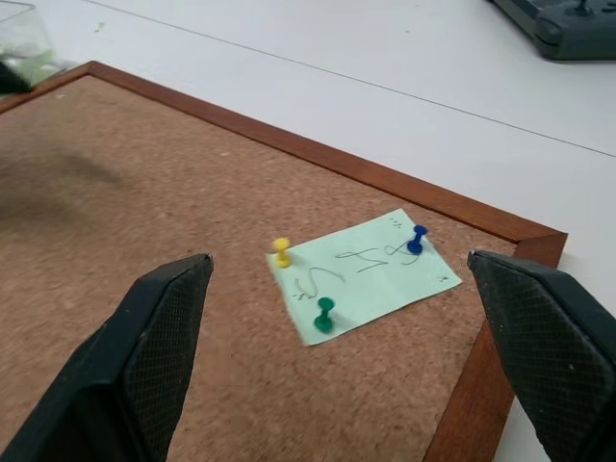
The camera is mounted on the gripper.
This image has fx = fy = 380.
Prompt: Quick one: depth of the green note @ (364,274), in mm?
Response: approximately 167 millimeters

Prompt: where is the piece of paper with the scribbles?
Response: it's on the cork board, with push pins in it.

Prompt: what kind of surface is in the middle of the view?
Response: a cork board with a wooden frame

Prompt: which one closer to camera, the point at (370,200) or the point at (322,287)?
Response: the point at (322,287)

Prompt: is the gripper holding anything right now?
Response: no, its fingers are open and there's nothing held between them.

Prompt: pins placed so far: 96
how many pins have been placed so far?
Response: 96 pins have been placed so far.

